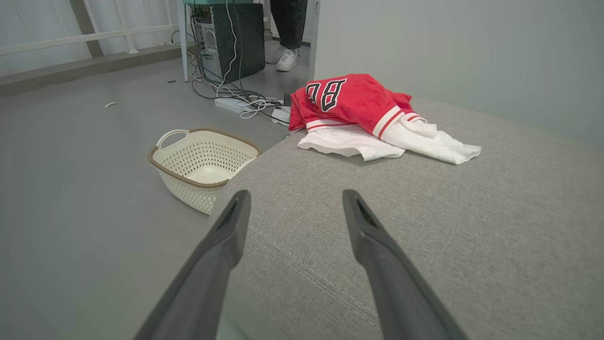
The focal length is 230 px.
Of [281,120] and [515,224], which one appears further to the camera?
[281,120]

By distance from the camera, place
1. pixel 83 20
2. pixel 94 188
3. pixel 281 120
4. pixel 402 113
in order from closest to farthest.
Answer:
pixel 402 113
pixel 94 188
pixel 281 120
pixel 83 20

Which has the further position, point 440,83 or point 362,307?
point 440,83

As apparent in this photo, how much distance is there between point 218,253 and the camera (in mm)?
74

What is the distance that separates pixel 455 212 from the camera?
0.706ft

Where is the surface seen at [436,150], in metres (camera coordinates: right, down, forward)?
(0.161, -0.037, 0.274)

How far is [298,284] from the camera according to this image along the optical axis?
0.184 meters

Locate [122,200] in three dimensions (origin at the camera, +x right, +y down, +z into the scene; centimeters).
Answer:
(-50.2, 5.3, 62.9)

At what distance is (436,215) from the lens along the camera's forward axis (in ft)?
0.700

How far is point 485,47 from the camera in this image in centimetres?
58.1

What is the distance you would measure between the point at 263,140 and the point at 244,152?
280 millimetres

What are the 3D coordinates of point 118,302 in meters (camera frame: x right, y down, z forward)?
(-0.349, 0.232, 0.422)

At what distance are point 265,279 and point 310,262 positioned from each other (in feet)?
0.143

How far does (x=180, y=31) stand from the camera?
1.237 meters

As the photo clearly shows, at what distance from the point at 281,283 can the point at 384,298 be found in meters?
0.143

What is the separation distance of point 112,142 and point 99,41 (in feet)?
4.000

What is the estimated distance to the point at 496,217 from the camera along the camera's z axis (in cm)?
20.8

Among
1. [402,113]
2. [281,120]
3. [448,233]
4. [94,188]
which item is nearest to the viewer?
[448,233]

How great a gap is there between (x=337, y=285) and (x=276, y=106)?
118.5 cm

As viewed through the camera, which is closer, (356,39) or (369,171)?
(369,171)

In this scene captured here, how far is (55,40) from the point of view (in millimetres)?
1289

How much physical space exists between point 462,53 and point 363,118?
0.551 metres

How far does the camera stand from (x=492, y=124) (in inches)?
14.38
